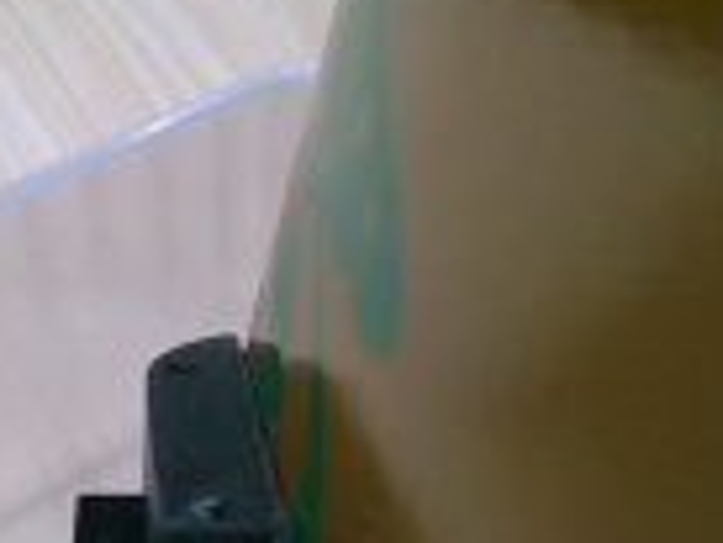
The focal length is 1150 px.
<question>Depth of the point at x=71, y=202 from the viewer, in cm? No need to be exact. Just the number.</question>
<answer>22</answer>
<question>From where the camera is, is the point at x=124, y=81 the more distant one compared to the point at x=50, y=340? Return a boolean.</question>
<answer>True</answer>
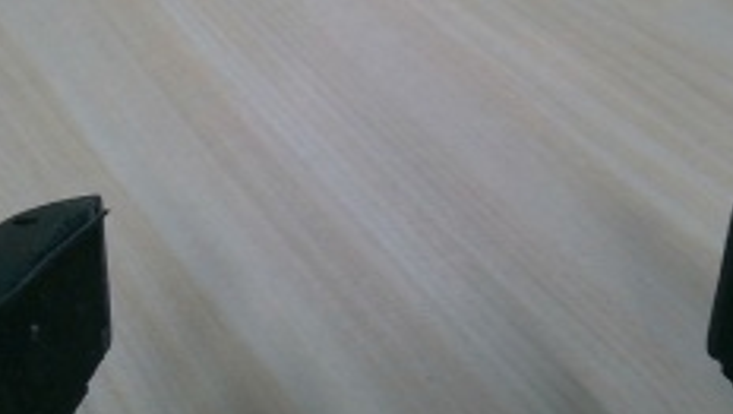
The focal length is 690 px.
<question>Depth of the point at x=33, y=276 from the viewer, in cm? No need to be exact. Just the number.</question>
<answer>7</answer>
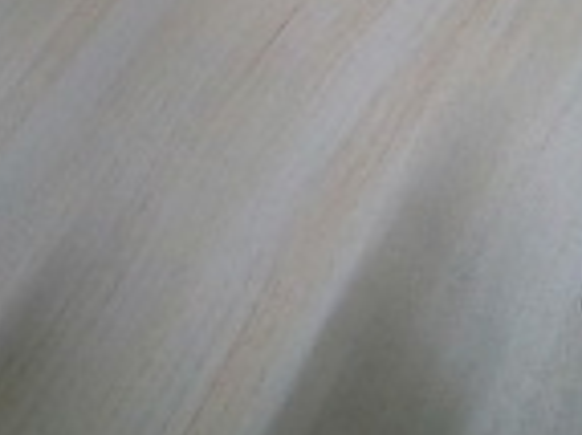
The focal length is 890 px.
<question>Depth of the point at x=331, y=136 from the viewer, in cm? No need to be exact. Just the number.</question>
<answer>14</answer>
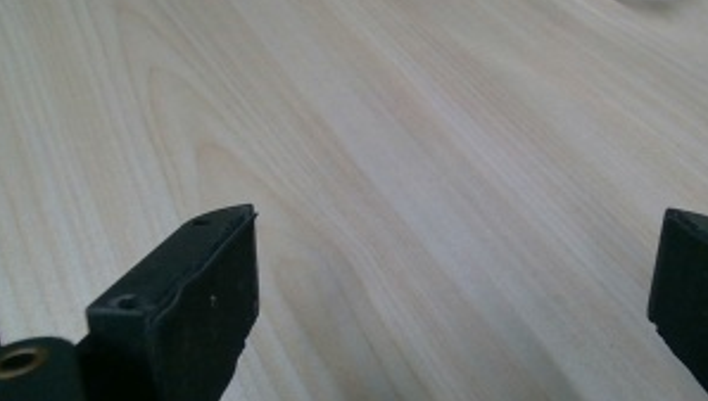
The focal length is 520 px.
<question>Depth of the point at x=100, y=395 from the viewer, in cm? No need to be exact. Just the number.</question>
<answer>7</answer>
